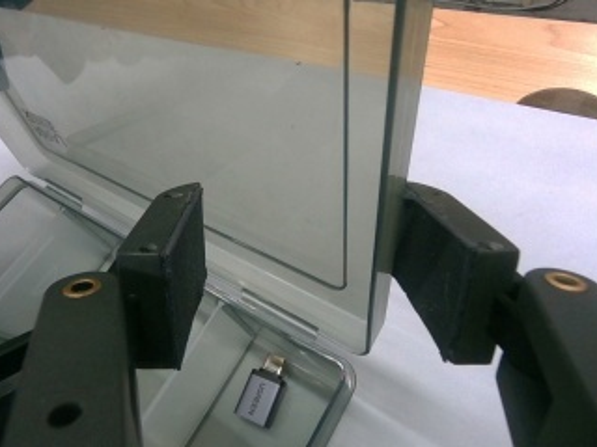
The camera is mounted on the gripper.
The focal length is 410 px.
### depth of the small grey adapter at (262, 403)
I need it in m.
about 0.153m

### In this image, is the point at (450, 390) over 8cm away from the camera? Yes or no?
yes

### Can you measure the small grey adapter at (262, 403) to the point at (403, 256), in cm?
about 8.9cm

